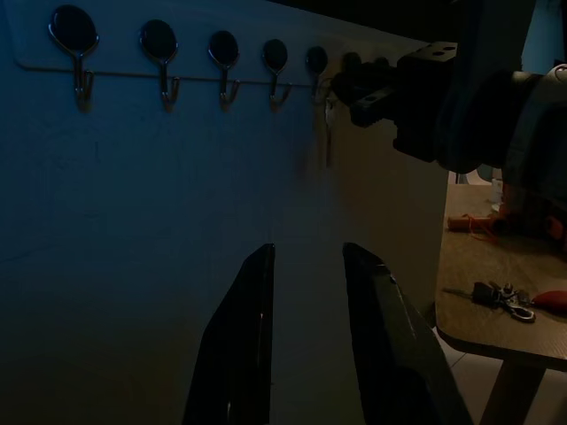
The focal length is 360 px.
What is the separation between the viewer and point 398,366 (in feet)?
0.21

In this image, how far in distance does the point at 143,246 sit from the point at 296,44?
0.19 metres

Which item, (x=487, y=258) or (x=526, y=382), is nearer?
(x=526, y=382)

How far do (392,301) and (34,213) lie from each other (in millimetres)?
192

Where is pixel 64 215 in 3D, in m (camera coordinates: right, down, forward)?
(-0.123, 0.000, 0.196)

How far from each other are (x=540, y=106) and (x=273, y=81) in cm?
17.2

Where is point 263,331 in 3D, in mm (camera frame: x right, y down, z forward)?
(-4, 24, 74)

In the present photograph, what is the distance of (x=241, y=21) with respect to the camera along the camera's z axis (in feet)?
0.80

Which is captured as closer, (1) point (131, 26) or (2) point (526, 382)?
(1) point (131, 26)

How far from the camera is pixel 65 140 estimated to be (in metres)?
0.19

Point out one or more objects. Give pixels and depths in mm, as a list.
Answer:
- key [329,135]: 319 mm

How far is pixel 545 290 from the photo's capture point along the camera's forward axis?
0.55m

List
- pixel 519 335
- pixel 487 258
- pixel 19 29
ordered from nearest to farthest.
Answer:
1. pixel 19 29
2. pixel 519 335
3. pixel 487 258

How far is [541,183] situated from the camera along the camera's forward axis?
183 mm

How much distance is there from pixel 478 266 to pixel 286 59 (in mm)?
549

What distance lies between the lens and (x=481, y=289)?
0.54 meters

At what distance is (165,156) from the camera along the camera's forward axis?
227mm

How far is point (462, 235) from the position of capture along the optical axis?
0.81 m
